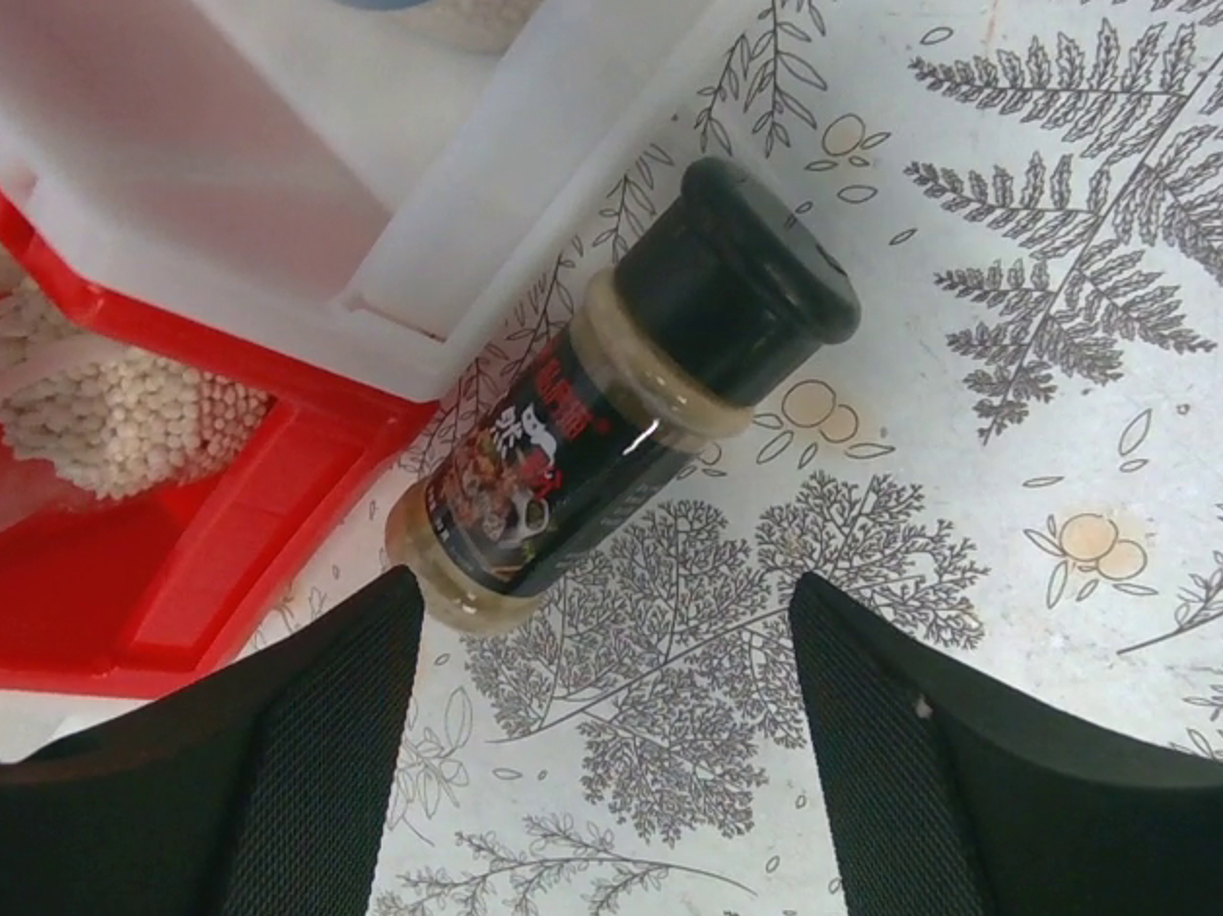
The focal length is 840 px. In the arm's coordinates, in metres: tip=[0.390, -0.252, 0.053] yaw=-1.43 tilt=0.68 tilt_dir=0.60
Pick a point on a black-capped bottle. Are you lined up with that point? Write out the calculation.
Black-capped bottle: pixel (722, 300)
Where the gripper would land if lowered vertically: (681, 504)
Error right in the image ≈ 0.017 m
Error up in the image ≈ 0.049 m
Image right, in the arm's axes = (cos(yaw), sin(yaw)) = (cos(-1.43), sin(-1.43)) = (0.140, -0.990)
Image up, in the arm's axes = (-sin(yaw), cos(yaw)) = (0.990, 0.140)
Move = error right * image right + error up * image up = 0.017 * (0.140, -0.990) + 0.049 * (0.990, 0.140) = (0.051, -0.010) m
Goal = tip + move = (0.390, -0.252) + (0.051, -0.010) = (0.441, -0.262) m
Length of the move = sqrt(0.051^2 + (-0.010)^2) = 0.052 m
Lined up (within 0.02 m)? 0.052 >= 0.02, so no
